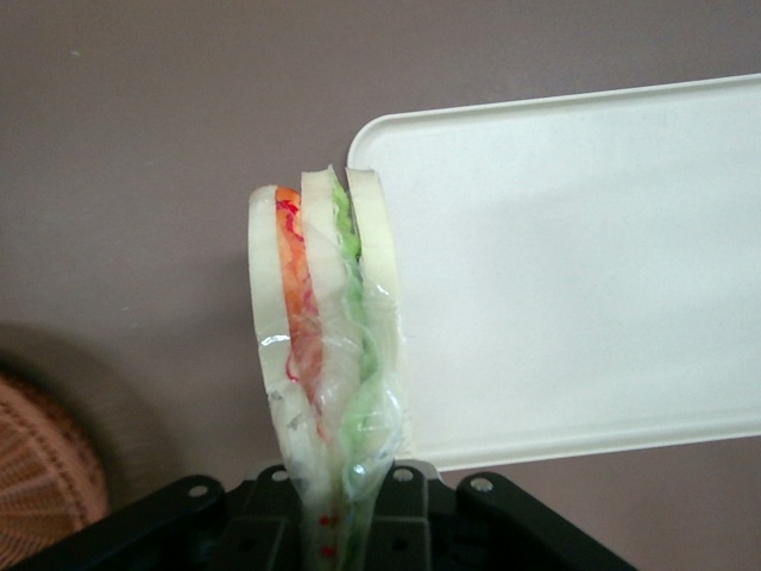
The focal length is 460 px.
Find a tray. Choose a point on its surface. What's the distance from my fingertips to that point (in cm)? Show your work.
Where the fingertips would meet: pixel (349, 439), depth ≈ 16.3 cm
Tray: pixel (577, 232), depth ≈ 33.9 cm
Ahead = object depth - fingertip depth = 33.9 - 16.3 = 17.6 cm
Right of the fingertips ≈ 15.5 cm
Down from the fingertips ≈ -9.6 cm
Straight-line distance = √(ahead² + right² + down²) = √(17.6² + 15.5² + (-9.6)²) = 25.3 cm
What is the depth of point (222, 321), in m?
0.349
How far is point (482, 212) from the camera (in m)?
0.336
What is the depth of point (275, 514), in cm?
10.0
